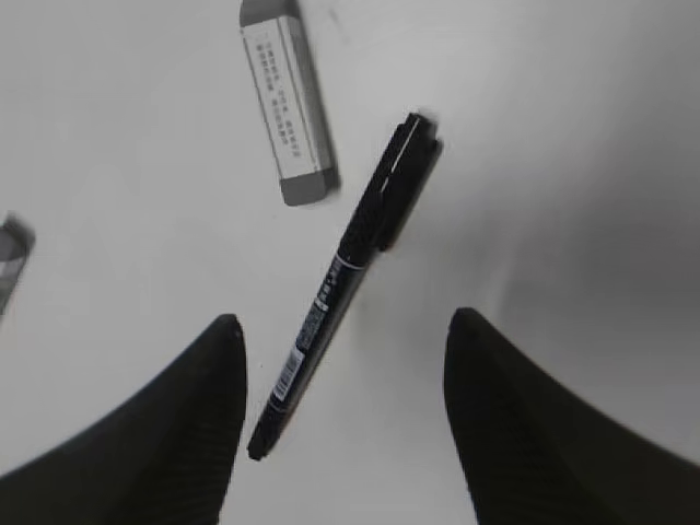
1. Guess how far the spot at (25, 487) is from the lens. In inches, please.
Looking through the camera, the spot at (25, 487) is about 2.4 in away.
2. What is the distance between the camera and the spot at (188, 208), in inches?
The camera sees the spot at (188, 208) at a depth of 7.3 in.
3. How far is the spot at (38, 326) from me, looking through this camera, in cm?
In camera coordinates, the spot at (38, 326) has a depth of 22.0 cm.
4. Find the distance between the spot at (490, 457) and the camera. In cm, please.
The spot at (490, 457) is at a depth of 9.2 cm.
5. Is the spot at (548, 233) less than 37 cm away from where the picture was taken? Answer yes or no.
yes
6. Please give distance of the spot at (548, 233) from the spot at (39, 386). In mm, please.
Measured point to point, the spot at (548, 233) and the spot at (39, 386) are 213 mm apart.
